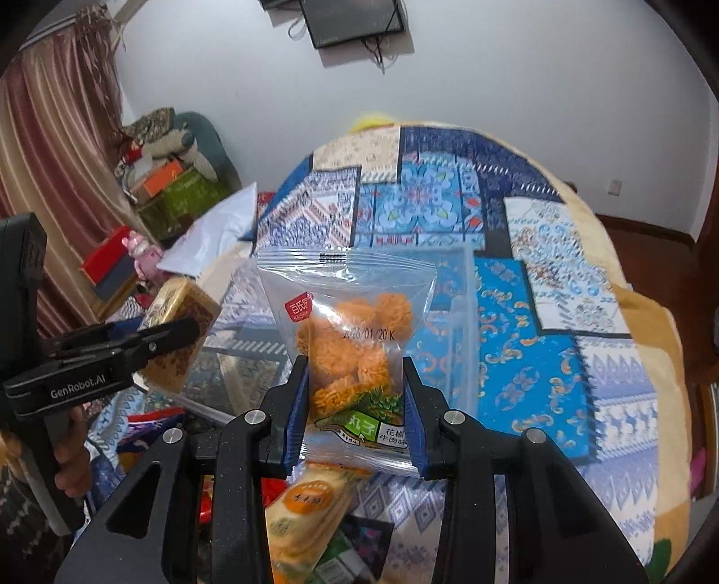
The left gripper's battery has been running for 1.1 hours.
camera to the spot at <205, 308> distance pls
17.4 centimetres
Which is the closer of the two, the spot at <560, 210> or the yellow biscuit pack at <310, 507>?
the yellow biscuit pack at <310, 507>
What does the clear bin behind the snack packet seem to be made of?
It seems to be made of clear plastic.
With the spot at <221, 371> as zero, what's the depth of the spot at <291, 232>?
17.4 centimetres
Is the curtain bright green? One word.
No
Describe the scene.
A black gripper holds a clear packet of orange snacks above a surface covered with a patterned, patchwork-style cloth. A second gripper on the left holds another packaged item, and more snack packets lie below. Striped curtains, a pile of belongings and a pale wall are in the background.
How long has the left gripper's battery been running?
1.1 hours
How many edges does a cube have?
A cube has 12 edges.
